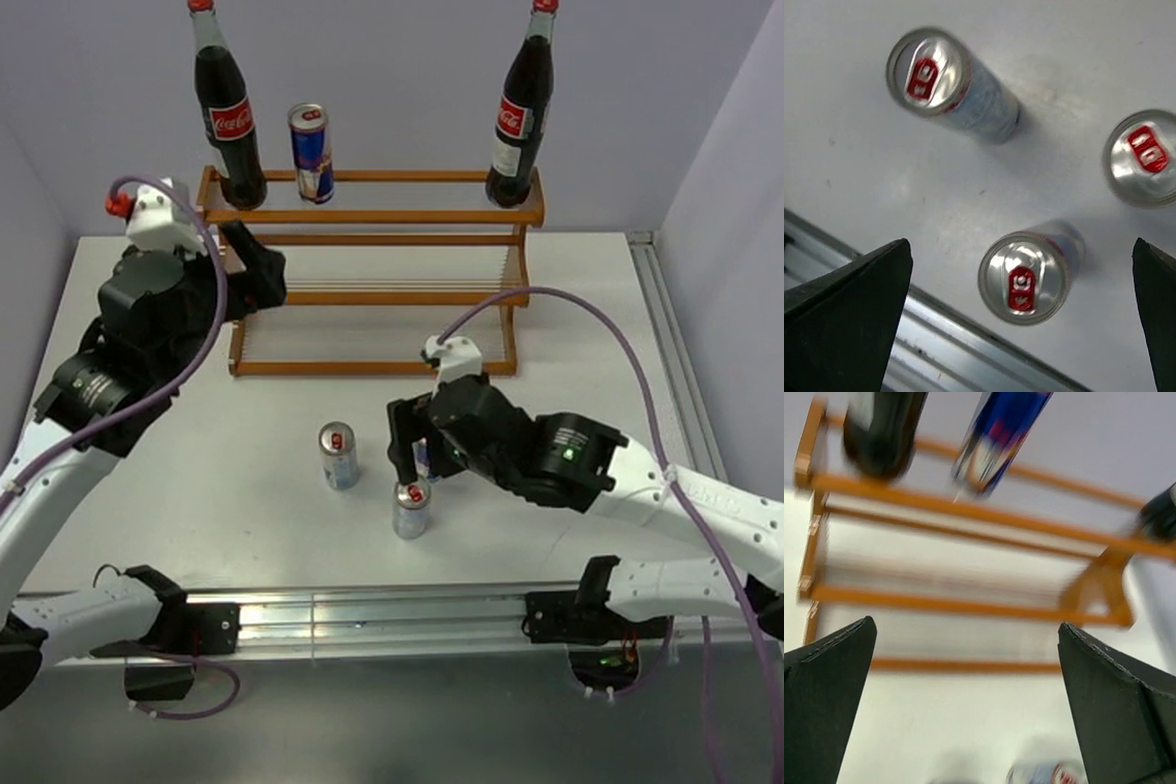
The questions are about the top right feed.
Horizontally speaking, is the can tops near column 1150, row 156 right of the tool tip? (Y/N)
Y
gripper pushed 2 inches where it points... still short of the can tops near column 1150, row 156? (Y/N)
Y
